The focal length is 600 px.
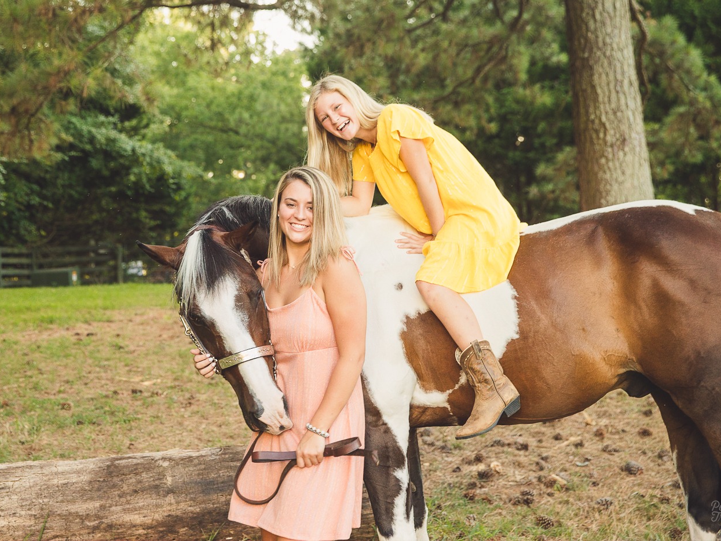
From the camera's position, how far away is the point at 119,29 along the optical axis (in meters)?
6.57

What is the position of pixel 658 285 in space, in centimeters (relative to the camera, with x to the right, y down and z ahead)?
(113, 6, 227)

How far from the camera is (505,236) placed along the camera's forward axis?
249cm

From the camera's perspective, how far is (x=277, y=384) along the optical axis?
85.1 inches

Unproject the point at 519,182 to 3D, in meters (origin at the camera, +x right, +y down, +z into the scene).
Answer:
(4.55, -2.52, 17.11)

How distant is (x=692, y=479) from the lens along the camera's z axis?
2.68 meters

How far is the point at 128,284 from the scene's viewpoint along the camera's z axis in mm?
16397

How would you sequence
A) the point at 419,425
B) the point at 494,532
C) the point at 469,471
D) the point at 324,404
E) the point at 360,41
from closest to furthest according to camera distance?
the point at 324,404, the point at 419,425, the point at 494,532, the point at 469,471, the point at 360,41

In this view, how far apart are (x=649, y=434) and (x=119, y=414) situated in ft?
14.6

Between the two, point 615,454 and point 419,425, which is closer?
point 419,425

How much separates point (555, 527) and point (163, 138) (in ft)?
83.6

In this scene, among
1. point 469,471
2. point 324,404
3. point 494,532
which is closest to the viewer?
point 324,404

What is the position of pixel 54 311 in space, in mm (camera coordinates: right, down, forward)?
(-5196, 702, 10182)

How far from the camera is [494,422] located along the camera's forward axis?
2.27 m

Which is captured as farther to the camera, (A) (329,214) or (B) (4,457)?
(B) (4,457)

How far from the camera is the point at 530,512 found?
344 centimetres

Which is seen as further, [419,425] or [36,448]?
[36,448]

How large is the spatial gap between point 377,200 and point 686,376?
36.3 ft

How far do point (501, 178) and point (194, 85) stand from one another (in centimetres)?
1509

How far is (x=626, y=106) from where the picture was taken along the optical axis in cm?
539

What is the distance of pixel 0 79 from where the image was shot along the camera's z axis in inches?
262

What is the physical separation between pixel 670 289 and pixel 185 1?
25.0 ft

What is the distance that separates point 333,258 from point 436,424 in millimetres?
967
